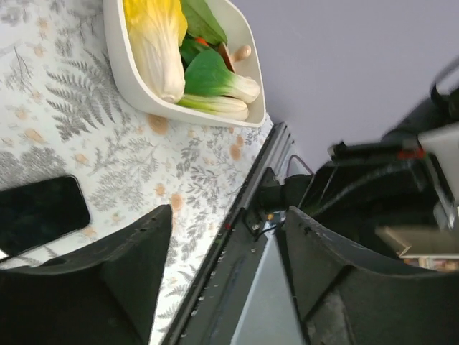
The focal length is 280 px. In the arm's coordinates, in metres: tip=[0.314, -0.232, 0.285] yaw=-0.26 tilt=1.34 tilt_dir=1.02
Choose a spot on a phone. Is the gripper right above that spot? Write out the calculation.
Phone: at (41, 211)
Spot straight below the gripper: (39, 240)
Gap right in the image ≈ -0.004 m
Gap up in the image ≈ 0.031 m
Image right, in the arm's axes = (cos(yaw), sin(yaw)) = (cos(-0.26), sin(-0.26)) = (0.966, -0.257)
Image up, in the arm's axes = (-sin(yaw), cos(yaw)) = (0.257, 0.966)
Move = gap right × image right + gap up × image up = -0.004 × (0.966, -0.257) + 0.031 × (0.257, 0.966) = (0.004, 0.031) m
Goal = tip + move = (0.314, -0.232) + (0.004, 0.031) = (0.318, -0.201) m
Length of the move = √(0.004² + 0.031²) = 0.031 m
Lined up (within 0.02 m)? 0.031 ≥ 0.02, so no
